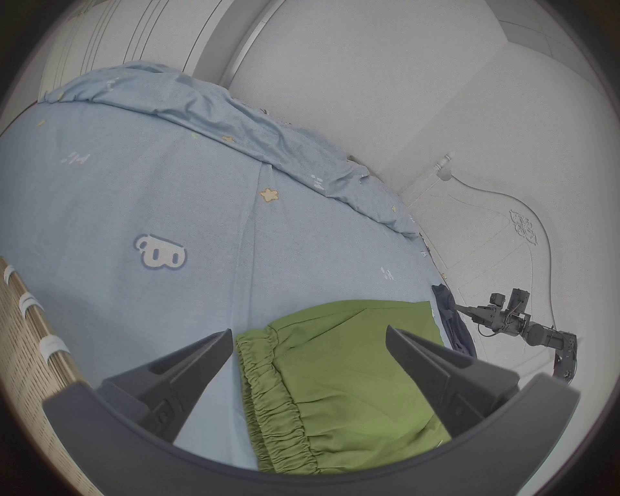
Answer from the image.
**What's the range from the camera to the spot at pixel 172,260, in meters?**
0.126 meters from the camera.

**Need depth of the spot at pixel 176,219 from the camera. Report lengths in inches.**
It's 5.9 inches away.

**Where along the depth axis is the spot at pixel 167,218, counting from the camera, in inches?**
Depth: 5.6 inches.

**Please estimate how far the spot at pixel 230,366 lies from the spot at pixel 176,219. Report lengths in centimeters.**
I'd say 15.4 centimeters.

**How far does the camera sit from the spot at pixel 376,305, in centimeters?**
About 24.5 centimeters from the camera.

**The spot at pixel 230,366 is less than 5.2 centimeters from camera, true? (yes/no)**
no

